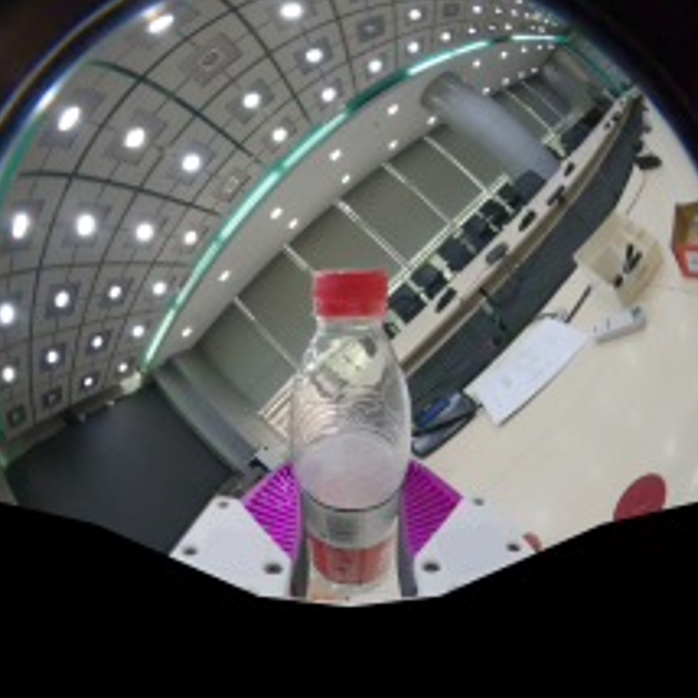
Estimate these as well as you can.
Input: Between the spot at (298,122) and the spot at (164,357), which is nearer the lens?
Output: the spot at (298,122)
Input: How far from the camera would you say the spot at (481,282) is? In m, please.
Output: 1.62 metres
Input: I need to know which of the green light strip @ (207,256) and the spot at (464,256) is farther from the camera.
Output: the spot at (464,256)
